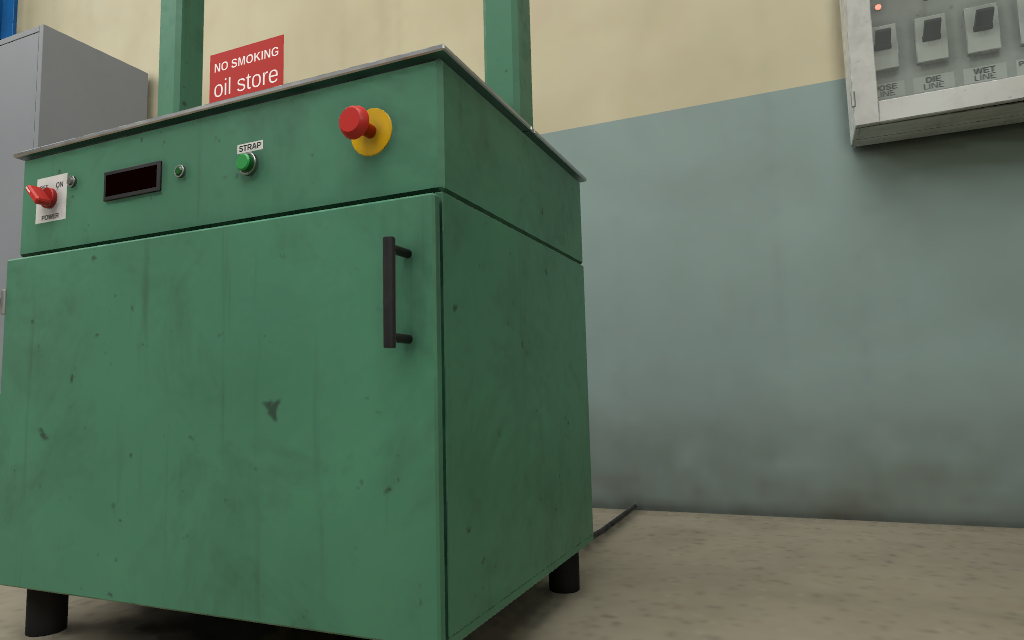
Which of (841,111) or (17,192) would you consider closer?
(841,111)

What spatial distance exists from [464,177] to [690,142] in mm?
1356

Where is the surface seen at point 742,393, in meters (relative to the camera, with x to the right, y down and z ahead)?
(0.652, 0.208, 1.899)

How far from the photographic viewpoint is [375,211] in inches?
31.87

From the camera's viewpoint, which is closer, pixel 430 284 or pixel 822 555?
pixel 430 284

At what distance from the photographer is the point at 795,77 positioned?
191.4cm

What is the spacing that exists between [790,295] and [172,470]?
159.0cm

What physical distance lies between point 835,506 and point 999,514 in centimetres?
36.2

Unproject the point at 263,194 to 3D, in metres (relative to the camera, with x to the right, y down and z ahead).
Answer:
(-0.336, -0.170, 0.907)

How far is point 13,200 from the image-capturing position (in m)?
2.547

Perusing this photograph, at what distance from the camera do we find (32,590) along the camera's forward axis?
1.051m

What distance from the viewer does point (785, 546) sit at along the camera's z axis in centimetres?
150.0

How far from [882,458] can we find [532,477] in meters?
1.207

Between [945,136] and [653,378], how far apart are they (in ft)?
3.272

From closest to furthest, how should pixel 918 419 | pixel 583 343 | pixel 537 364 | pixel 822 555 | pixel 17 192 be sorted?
pixel 537 364 < pixel 583 343 < pixel 822 555 < pixel 918 419 < pixel 17 192

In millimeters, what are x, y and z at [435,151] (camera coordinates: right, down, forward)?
(-92, -202, 804)

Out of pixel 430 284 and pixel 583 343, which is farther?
pixel 583 343

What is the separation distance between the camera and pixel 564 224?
47.81 inches

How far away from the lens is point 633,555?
4.772ft

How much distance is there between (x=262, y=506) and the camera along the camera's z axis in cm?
84.0

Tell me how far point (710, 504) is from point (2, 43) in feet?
10.316

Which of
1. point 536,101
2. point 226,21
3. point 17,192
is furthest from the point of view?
point 226,21

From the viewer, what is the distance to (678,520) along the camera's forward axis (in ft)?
5.967
